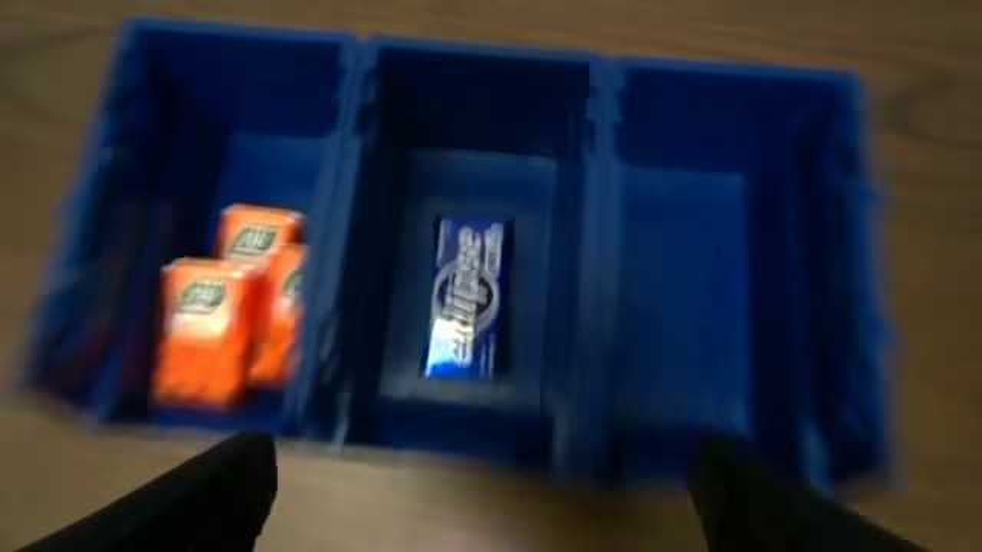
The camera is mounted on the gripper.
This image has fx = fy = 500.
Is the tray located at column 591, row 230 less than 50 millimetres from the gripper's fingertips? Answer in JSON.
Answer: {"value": false}
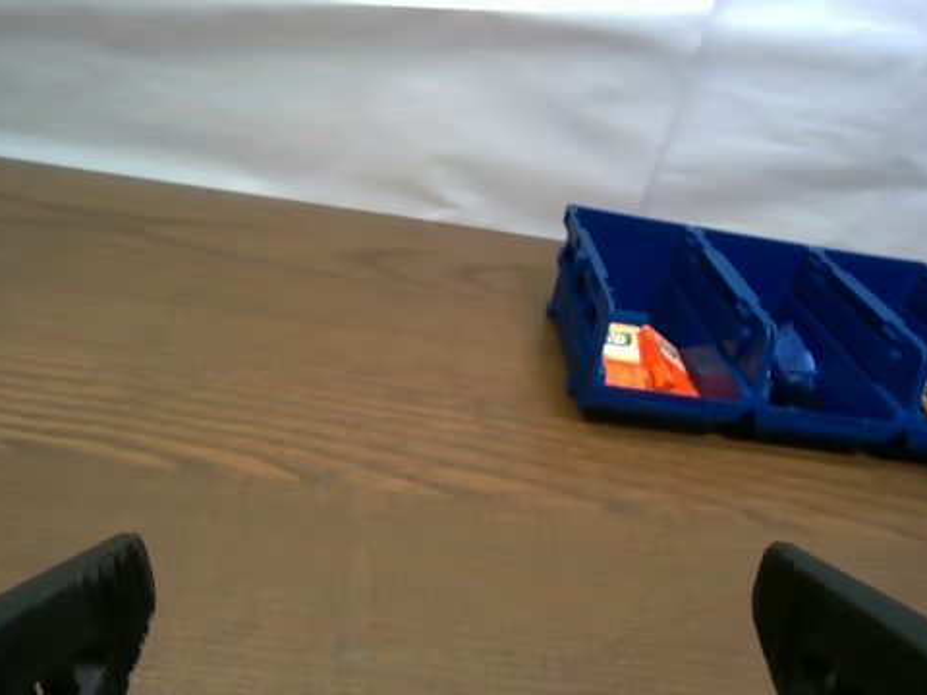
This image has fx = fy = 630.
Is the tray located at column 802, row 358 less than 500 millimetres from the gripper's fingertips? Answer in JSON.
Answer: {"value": true}
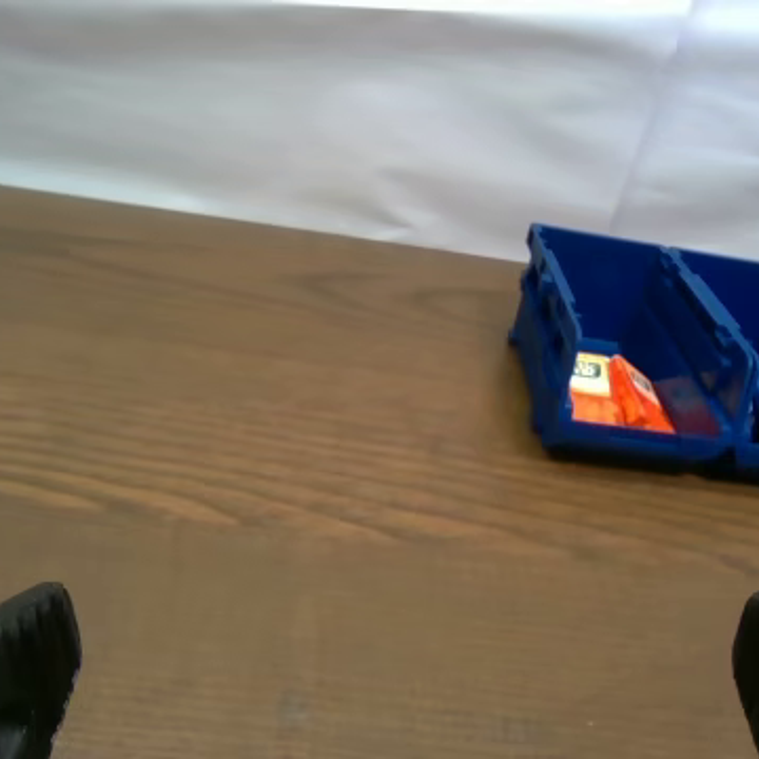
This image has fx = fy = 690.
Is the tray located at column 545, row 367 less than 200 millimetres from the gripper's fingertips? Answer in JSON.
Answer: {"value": false}
